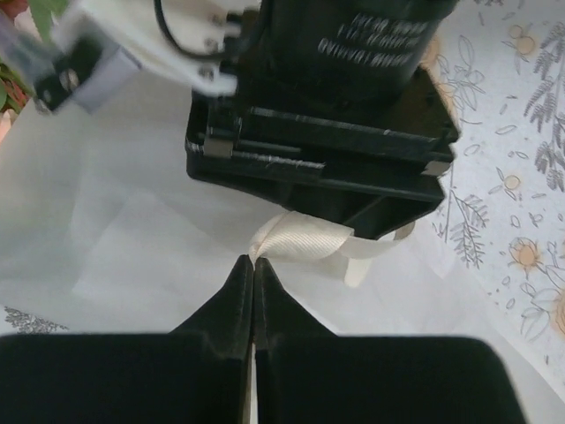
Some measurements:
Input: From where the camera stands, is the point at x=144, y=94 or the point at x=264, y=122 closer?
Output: The point at x=264, y=122.
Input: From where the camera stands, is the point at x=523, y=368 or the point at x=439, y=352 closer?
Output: The point at x=439, y=352.
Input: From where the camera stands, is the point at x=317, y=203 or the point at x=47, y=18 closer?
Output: The point at x=317, y=203.
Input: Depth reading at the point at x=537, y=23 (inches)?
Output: 10.0 inches.
